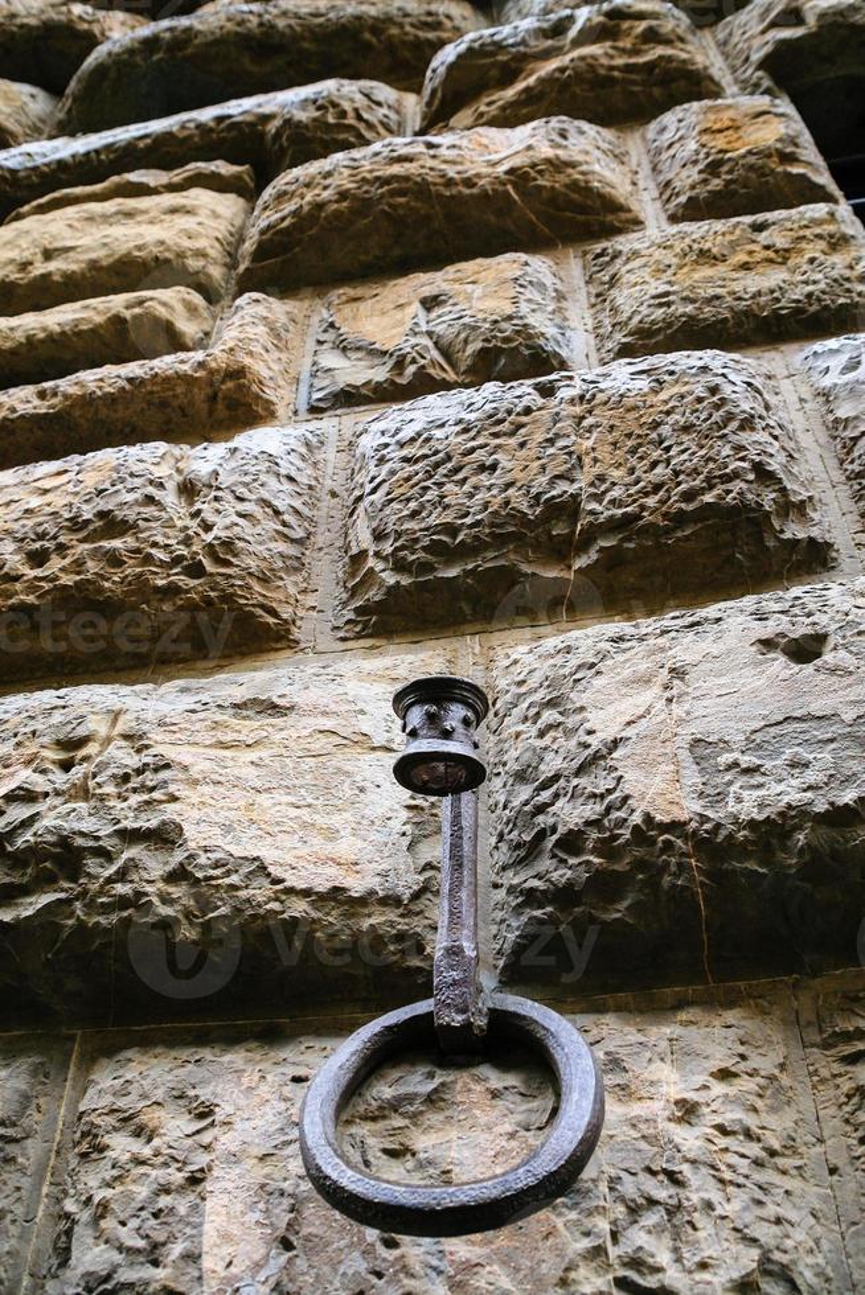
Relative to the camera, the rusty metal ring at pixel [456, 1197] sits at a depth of 1.3 metres.
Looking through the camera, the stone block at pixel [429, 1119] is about 1.6 metres away.
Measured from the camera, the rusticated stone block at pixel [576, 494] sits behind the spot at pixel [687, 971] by 0.5 metres.
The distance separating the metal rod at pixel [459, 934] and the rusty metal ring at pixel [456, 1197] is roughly 0.3 metres.
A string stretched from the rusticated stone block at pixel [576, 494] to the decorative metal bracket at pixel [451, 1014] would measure 0.8 metres.
